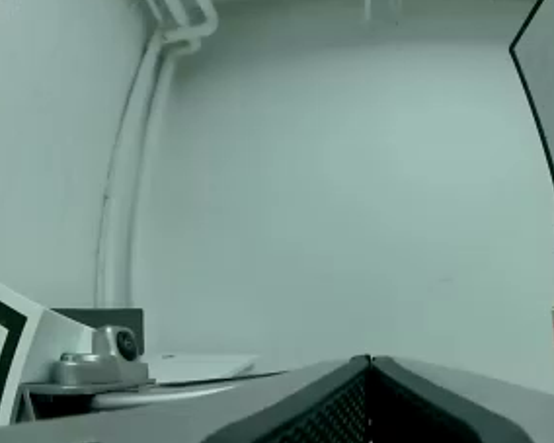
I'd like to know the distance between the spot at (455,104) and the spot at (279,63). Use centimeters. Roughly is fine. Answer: 146 cm.
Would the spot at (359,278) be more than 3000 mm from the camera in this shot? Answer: No.
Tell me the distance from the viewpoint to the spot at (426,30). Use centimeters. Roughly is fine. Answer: 202 cm.
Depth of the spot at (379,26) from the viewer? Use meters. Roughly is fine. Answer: 2.15 m.
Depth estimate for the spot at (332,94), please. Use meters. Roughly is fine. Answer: 2.09 m.
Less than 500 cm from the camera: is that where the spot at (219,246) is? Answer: Yes.
